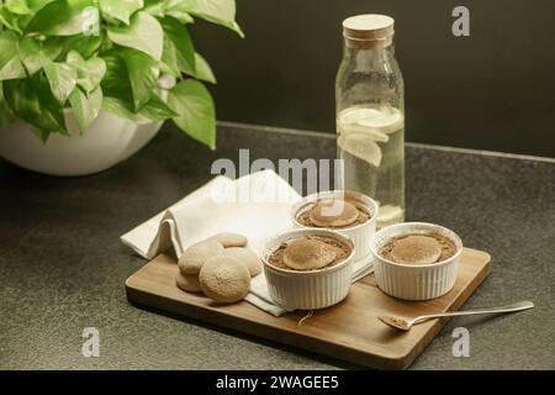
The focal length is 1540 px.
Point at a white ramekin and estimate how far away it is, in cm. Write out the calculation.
Pixel: (307, 280)
Edges: (264, 274), (352, 278)
Size in pixels = sqrt((352 - 264)^2 + (278 - 274)^2) = 88 px
Physical size: about 9.0 cm
Distance from the camera = focal length * physical size / size in pixels = 1540 * 9.0 / 88 = 157.5 cm
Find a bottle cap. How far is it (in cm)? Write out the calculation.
Pixel: (369, 31)
Edges: (343, 32), (394, 30)
Size in pixels = sqrt((394 - 343)^2 + (32 - 30)^2) = 51 px
Physical size: about 5.4 cm
Distance from the camera = focal length * physical size / size in pixels = 1540 * 5.4 / 51 = 163.1 cm
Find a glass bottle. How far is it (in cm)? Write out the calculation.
Pixel: (373, 114)
Edges: (363, 15), (380, 225)
Size in pixels = sqrt((380 - 363)^2 + (225 - 15)^2) = 211 px
Physical size: about 23.4 cm
Distance from the camera = focal length * physical size / size in pixels = 1540 * 23.4 / 211 = 170.8 cm
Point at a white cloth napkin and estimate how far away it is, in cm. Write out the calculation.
Pixel: (227, 215)
Edges: (123, 235), (370, 259)
Size in pixels = sqrt((370 - 123)^2 + (259 - 235)^2) = 248 px
Physical size: about 28.5 cm
Distance from the camera = focal length * physical size / size in pixels = 1540 * 28.5 / 248 = 177.0 cm
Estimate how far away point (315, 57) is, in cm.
200.9
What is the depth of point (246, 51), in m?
2.060
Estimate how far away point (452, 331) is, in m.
1.573
